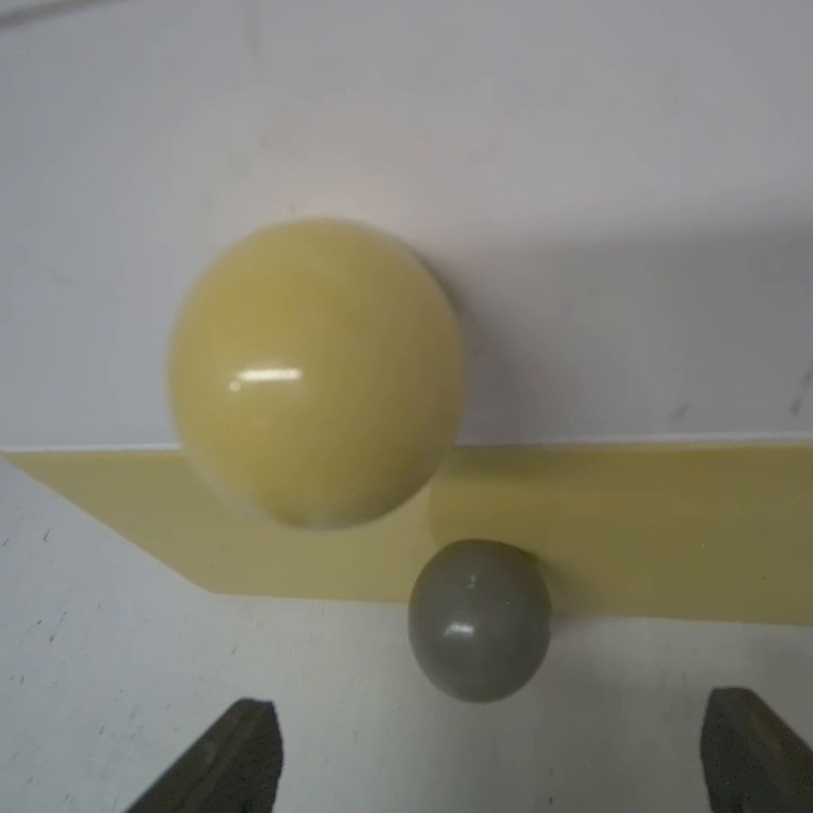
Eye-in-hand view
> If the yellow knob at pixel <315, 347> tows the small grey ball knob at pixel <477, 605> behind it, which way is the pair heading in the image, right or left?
left
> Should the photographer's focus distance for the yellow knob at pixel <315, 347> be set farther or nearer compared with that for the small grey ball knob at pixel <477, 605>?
nearer
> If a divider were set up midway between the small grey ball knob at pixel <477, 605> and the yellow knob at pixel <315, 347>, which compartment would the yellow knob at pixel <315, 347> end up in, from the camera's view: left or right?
left
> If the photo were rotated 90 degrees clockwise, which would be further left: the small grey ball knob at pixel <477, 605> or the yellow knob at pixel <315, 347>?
the small grey ball knob
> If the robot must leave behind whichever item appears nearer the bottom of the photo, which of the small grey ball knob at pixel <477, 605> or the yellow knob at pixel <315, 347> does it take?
the yellow knob
